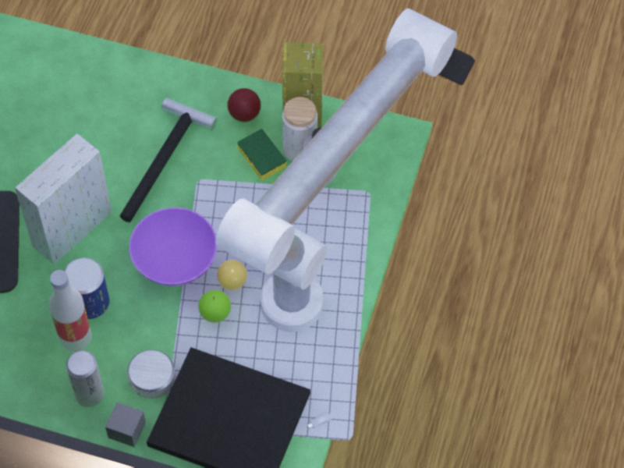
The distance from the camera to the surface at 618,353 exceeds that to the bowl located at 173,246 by 0.9 meters.
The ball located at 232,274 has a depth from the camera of 3.0 meters.
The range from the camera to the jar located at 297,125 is 3.1 meters.
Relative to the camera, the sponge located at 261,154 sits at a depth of 3.2 meters.
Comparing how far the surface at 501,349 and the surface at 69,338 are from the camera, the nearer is the surface at 69,338.
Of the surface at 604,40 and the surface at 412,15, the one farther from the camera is the surface at 604,40.
